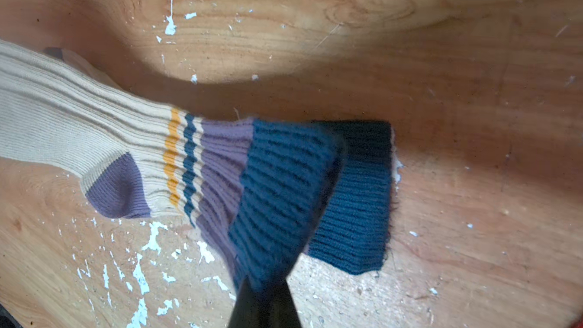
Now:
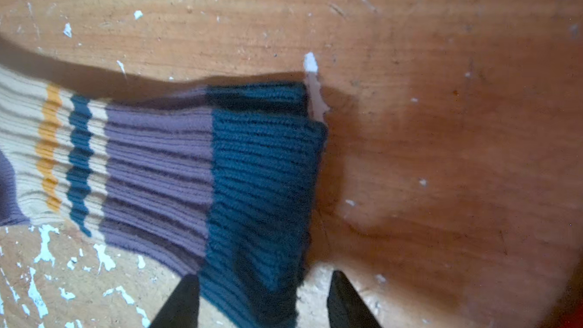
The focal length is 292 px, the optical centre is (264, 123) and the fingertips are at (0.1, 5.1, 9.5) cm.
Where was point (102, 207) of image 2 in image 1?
[198, 203]
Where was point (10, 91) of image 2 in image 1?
[140, 113]
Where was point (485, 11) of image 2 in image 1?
[522, 115]
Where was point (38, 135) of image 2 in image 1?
[164, 146]
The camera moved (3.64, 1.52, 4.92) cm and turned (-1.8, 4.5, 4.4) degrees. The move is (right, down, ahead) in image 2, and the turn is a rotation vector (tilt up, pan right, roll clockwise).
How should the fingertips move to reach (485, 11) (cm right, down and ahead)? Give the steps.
Same point in image 1: (522, 115)
Lens distortion: small, but non-square pixels can throw off triangulation
Estimated depth ≈ 8.5 cm
Right of the camera ≈ 6.5 cm
Down from the camera ≈ -3.1 cm
Offset = (right, down, depth) − fingertips = (6.5, -3.1, 8.5) − (0.1, 5.1, 9.5) = (6.4, -8.2, -1.0) cm
Would the fingertips close on that exact spot? no
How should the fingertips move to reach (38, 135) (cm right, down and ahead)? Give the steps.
Same point in image 1: (164, 146)
Lens distortion: small
Corrected for the turn = (164, 146) rotated by (1.8, -4.5, -4.4) degrees = (140, 146)
Parallax in x = 140 − 38 = 102 px
Pixels from centre = 140 − 264 = -124 px
Depth = (focal length × move right − pixels from centre × move ahead) ÷ parallax = (292 × 3.64 − (-124) × 4.92) ÷ 102 = (1062.88 − (-610.08)) ÷ 102 = 1672.96 ÷ 102 = 16.4 cm
Right of the camera = (x − centre x) × depth ÷ focal length = (38 − 264) × 16.4 ÷ 292 = -12.7 cm
Down from the camera = (y − centre y) × depth ÷ focal length = (135 − 123) × 16.4 ÷ 292 = 0.7 cm
Offset = (right, down, depth) − fingertips = (-12.7, 0.7, 16.4) − (0.1, 5.1, 9.5) = (-12.8, -4.4, 6.9) cm
Would the fingertips close on that exact spot? no
